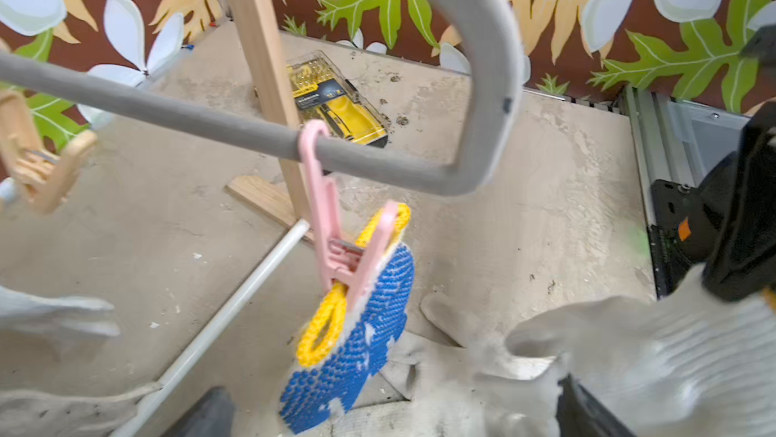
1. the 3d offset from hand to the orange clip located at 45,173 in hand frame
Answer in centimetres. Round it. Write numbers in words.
Left by fifteen centimetres, then up by two centimetres, then forward by eight centimetres
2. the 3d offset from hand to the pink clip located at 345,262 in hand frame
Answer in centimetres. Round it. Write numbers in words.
Left by two centimetres, then up by zero centimetres, then forward by five centimetres
